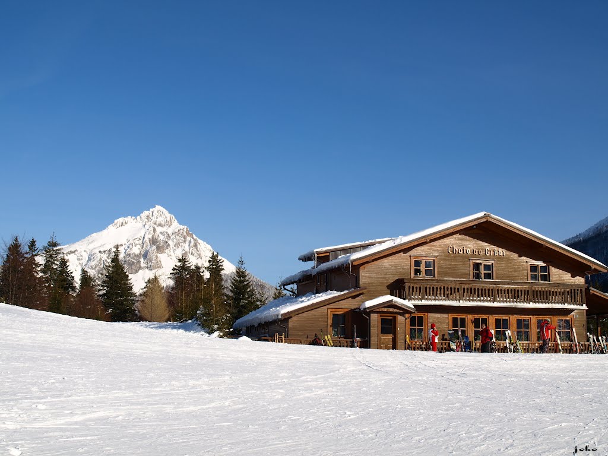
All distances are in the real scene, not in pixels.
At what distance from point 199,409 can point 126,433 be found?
237 centimetres

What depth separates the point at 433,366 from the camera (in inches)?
826

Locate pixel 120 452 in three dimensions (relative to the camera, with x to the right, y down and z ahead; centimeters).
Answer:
(-208, 255, 770)

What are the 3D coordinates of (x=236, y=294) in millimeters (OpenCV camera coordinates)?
(-6432, 6320, 64250)

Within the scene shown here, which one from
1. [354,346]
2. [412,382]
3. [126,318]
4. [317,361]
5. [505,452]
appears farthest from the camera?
[126,318]

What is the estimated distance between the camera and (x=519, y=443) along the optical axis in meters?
8.63

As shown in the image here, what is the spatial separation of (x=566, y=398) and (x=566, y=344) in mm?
22752

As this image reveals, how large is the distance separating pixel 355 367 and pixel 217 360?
4061 mm

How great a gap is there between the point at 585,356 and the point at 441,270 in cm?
1072

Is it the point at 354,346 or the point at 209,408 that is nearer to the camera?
the point at 209,408

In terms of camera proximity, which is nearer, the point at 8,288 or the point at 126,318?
the point at 8,288

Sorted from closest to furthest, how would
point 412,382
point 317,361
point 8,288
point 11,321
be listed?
point 412,382 < point 317,361 < point 11,321 < point 8,288

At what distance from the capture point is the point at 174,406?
1133 centimetres

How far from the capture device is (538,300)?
117 feet

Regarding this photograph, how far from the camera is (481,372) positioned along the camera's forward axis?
19484mm

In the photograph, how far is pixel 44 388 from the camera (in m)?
12.3

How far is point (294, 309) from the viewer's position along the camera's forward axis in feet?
109

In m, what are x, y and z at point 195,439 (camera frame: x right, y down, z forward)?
(-1.37, 2.67, 8.58)

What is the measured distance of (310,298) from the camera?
117 feet

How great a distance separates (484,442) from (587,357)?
2032 centimetres

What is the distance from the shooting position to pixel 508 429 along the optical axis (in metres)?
9.71

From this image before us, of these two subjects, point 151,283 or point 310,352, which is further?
point 151,283

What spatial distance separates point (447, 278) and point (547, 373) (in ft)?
55.0
